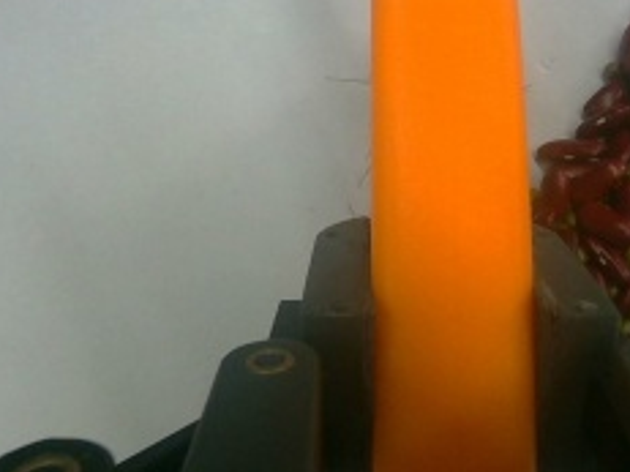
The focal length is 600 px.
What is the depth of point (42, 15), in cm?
18.3
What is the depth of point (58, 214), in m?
0.169
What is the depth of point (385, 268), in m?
0.081
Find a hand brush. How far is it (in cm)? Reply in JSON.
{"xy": [454, 154], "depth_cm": 7.9}
